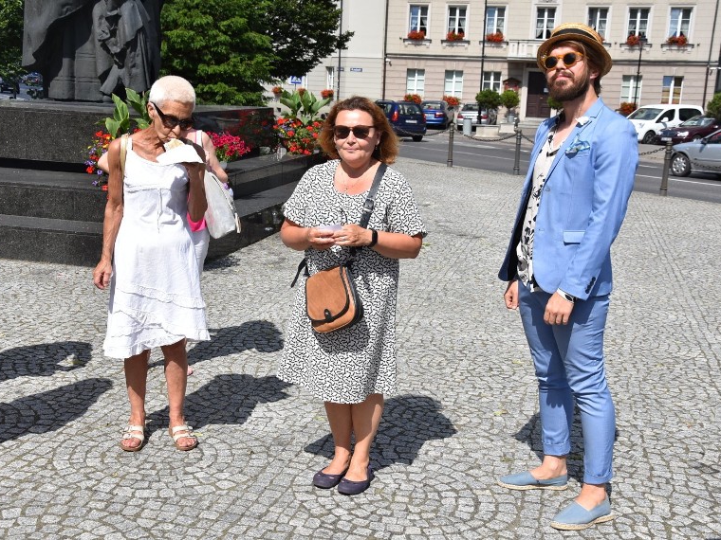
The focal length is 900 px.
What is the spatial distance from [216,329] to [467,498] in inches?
118

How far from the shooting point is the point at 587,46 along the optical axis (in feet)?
11.3

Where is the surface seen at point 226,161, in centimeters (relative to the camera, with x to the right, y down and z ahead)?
(-140, -113, 938)

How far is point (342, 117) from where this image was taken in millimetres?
3663

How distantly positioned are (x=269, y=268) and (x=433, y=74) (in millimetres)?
49184

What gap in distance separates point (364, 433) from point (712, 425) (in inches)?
82.8

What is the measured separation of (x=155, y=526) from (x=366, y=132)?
1.77 metres

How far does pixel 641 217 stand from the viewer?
13.5 m

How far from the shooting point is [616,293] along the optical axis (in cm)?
824

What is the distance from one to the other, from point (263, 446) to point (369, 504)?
782 millimetres

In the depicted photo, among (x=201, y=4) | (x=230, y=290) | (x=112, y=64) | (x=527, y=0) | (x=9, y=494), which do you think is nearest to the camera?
(x=9, y=494)

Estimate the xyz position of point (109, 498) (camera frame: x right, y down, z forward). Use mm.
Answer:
(-1038, 948, 3719)

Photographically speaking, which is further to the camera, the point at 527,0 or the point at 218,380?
the point at 527,0

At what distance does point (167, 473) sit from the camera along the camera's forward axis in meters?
4.00

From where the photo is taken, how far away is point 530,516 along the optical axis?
12.2ft

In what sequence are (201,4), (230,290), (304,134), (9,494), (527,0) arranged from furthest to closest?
(527,0), (201,4), (304,134), (230,290), (9,494)

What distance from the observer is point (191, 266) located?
4243mm

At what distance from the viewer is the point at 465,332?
665 cm

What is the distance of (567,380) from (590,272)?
54 centimetres

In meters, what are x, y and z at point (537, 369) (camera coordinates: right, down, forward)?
(0.76, 0.43, 3.91)

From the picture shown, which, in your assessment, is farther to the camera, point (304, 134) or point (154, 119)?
point (304, 134)

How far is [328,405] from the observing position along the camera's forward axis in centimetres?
392

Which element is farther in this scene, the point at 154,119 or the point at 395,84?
the point at 395,84
